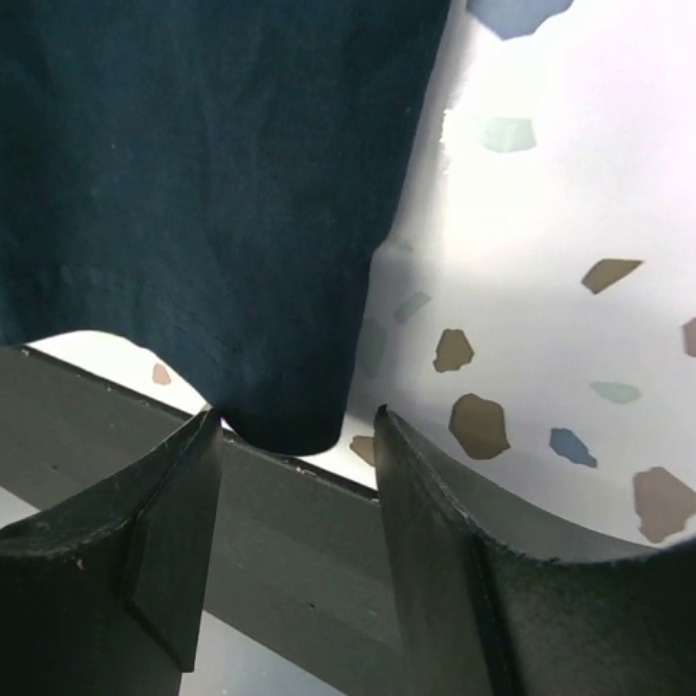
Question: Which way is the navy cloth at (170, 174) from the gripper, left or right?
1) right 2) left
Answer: 2) left

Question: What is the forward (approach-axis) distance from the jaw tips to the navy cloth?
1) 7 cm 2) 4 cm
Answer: 2) 4 cm

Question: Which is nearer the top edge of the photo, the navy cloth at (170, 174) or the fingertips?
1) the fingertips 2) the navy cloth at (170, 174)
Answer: 2) the navy cloth at (170, 174)

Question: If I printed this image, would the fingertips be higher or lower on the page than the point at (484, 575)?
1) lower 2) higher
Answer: 2) higher

